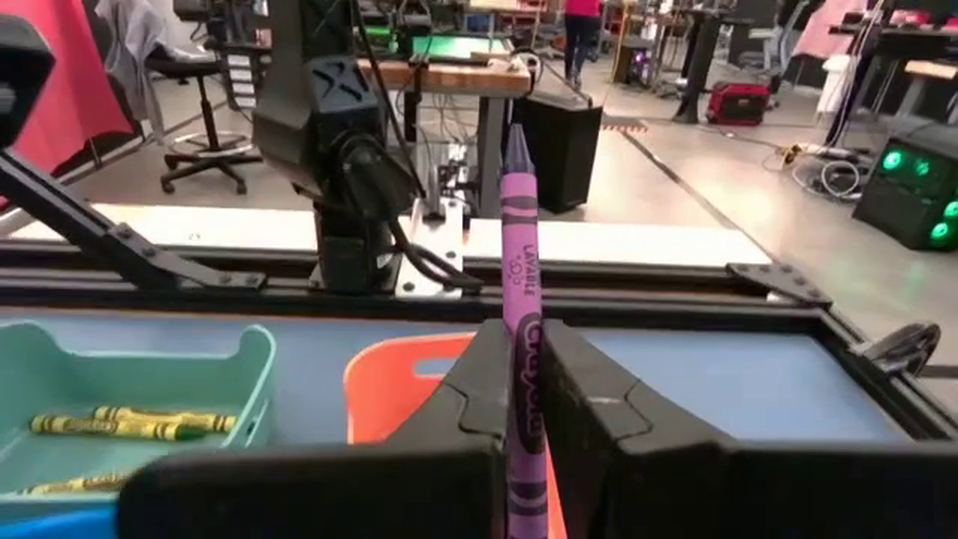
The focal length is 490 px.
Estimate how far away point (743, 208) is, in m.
2.796
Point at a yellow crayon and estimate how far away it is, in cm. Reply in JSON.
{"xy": [45, 424], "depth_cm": 26.0}
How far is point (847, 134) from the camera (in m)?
3.490
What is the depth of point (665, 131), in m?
4.196
